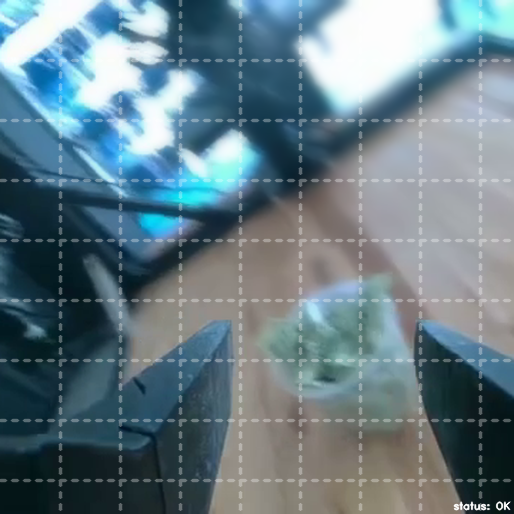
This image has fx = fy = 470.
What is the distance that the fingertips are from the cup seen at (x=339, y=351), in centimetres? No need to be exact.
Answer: 24 centimetres.
